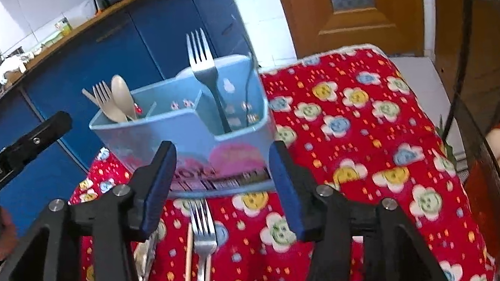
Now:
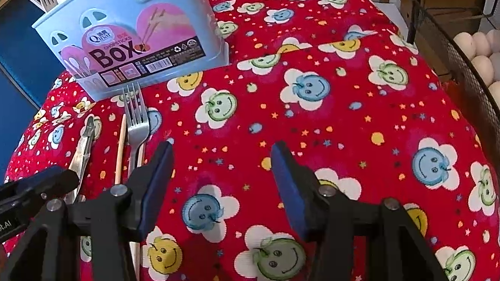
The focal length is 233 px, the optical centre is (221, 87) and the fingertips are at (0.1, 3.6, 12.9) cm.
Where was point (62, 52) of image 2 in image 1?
[122, 156]
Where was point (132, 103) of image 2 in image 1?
[198, 215]
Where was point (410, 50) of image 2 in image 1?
[448, 174]
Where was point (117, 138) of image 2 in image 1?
[184, 244]
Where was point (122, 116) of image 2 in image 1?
[188, 225]
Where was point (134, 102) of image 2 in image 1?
[199, 213]
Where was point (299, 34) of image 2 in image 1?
[355, 154]
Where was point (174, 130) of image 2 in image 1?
[240, 246]
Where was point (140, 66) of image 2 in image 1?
[207, 183]
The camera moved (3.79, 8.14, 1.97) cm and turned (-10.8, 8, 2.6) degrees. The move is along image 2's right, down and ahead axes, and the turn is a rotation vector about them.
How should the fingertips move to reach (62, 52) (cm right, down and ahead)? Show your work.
Same point in image 1: (122, 156)
Lens distortion: too large to triangulate
Depth by eye ≈ 21.5 cm
Right of the camera ≈ -18.0 cm
Down from the camera ≈ -4.0 cm
From the fingertips = (right, down, depth) - fingertips = (-18.0, -4.0, 21.5) - (0.1, 3.6, 12.9) = (-18.1, -7.6, 8.6) cm
Between the fingers? no
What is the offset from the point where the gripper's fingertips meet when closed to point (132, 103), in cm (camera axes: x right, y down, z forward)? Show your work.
Same point in image 1: (198, 215)
Lens distortion: too large to triangulate
Depth by eye ≈ 22.7 cm
Right of the camera ≈ -9.2 cm
Down from the camera ≈ 1.7 cm
From the fingertips = (right, down, depth) - fingertips = (-9.2, 1.7, 22.7) - (0.1, 3.6, 12.9) = (-9.3, -1.9, 9.8) cm
Between the fingers? no
